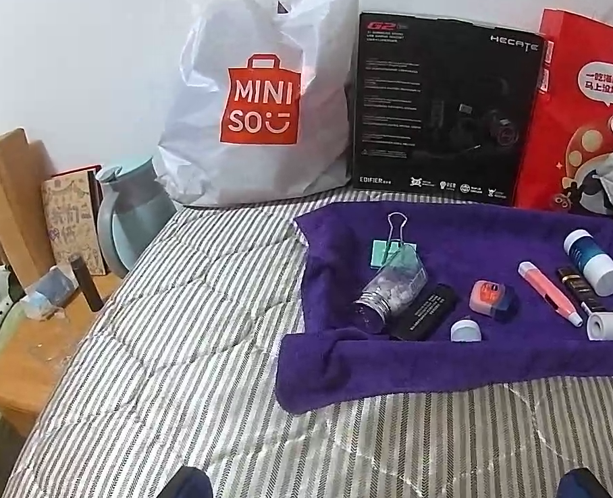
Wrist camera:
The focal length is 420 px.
Q1. How do the orange-blue sharpener near column 492, row 299 and the purple towel near column 458, row 370 compare, which is closer to the camera? Return JSON.
A1. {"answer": "purple towel"}

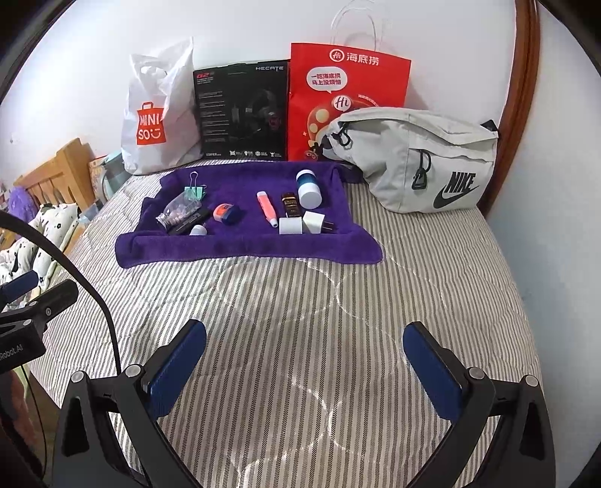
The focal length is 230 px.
Q2. How do the white-capped blue bottle near column 309, row 188 and the purple towel near column 240, row 252 compare, which is closer to the camera? Return JSON.
A2. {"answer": "purple towel"}

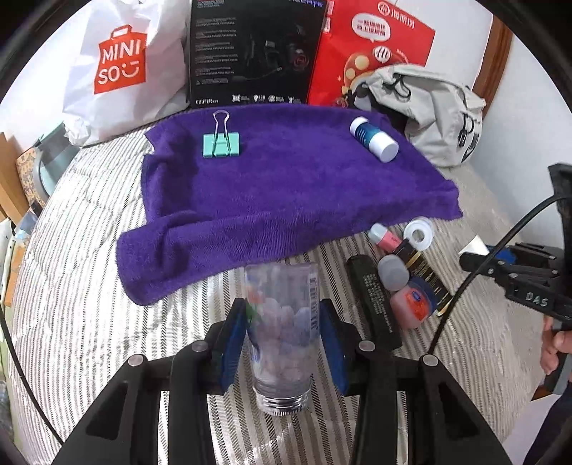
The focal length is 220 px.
Q3. How do the surface at column 315, row 122 and the flat black bar near column 374, row 304 compare, which is closer to the camera? Return JSON.
A3. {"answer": "flat black bar near column 374, row 304"}

